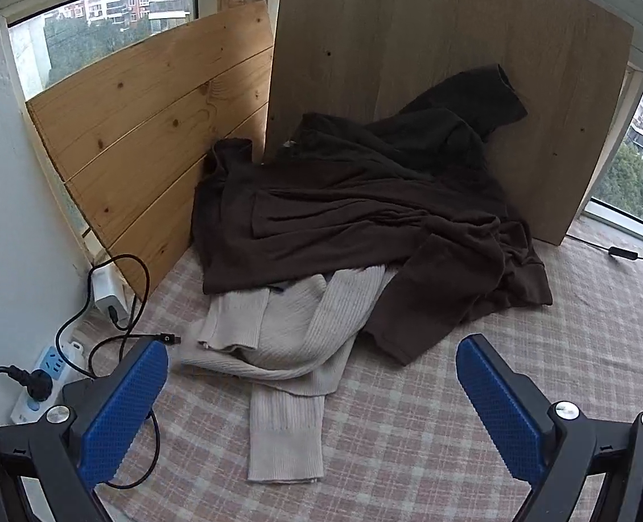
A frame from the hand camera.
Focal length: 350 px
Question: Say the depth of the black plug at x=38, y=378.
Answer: approximately 10.1 in

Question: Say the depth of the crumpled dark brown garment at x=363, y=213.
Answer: approximately 16.6 in

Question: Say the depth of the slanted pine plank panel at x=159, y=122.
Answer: approximately 13.4 in

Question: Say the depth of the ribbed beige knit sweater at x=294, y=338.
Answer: approximately 13.0 in

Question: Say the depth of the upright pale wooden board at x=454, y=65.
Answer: approximately 16.0 in

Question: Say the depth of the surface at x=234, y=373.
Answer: approximately 12.4 in

